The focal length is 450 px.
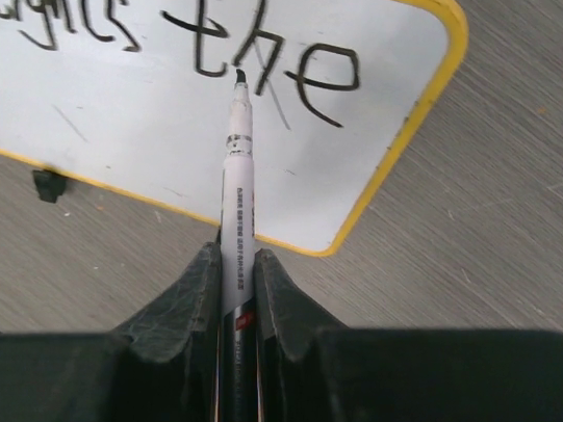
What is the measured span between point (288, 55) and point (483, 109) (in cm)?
19.5

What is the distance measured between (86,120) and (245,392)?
0.718ft

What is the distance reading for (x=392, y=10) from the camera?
6.38 inches

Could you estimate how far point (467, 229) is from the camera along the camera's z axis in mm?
344

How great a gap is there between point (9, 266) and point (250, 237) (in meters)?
0.329

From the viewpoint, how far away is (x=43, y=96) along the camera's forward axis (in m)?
0.256

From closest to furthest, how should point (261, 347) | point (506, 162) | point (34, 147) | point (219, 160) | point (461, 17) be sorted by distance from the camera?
point (261, 347), point (461, 17), point (219, 160), point (34, 147), point (506, 162)

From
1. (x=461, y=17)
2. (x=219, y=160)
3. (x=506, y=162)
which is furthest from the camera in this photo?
(x=506, y=162)

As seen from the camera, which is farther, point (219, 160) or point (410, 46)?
point (219, 160)

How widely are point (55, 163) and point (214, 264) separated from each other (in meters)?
0.250

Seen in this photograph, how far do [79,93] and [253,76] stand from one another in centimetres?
10.9

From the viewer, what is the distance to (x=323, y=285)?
357 mm

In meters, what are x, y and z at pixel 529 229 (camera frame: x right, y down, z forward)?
(0.180, 0.013, 0.341)

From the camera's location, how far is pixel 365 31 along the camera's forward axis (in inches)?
6.76

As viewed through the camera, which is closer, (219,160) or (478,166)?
(219,160)

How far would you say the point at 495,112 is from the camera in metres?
0.326

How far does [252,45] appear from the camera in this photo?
7.48 inches

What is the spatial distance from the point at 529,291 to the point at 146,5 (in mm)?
328

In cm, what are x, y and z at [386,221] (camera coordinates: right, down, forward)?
(7.8, 0.8, 34.6)

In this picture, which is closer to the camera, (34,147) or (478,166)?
(34,147)

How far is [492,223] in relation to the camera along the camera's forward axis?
0.342 metres

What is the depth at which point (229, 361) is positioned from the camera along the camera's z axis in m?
0.106

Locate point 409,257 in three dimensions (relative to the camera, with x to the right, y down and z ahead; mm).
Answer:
(96, 35, 350)
